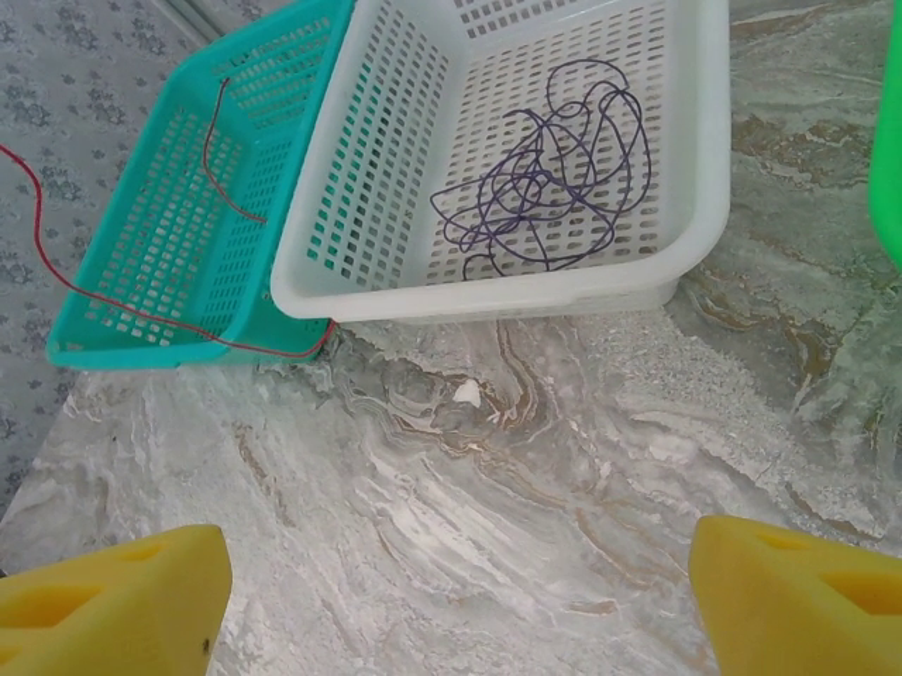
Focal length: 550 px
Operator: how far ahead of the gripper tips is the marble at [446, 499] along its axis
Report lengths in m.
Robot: ~0.202 m
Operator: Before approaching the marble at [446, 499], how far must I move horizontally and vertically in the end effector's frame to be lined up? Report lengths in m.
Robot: left 0.005 m, down 0.168 m
